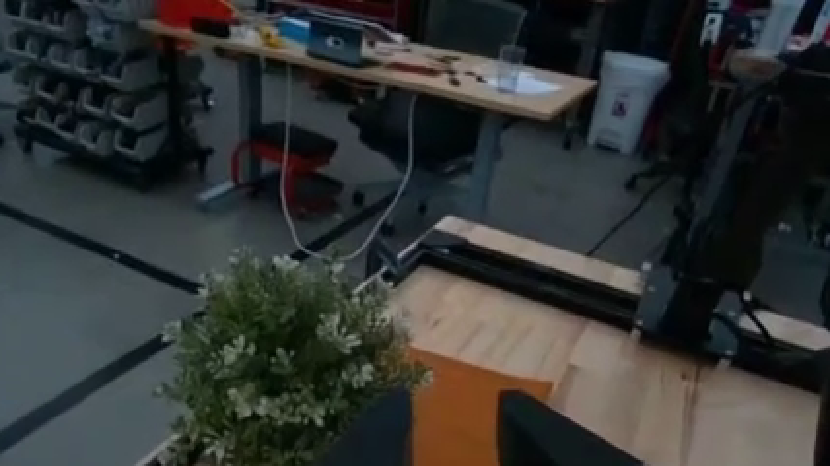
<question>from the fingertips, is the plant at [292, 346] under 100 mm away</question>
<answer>Nope</answer>
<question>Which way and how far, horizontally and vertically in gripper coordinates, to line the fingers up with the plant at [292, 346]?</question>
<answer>81 mm to the left; 104 mm down</answer>
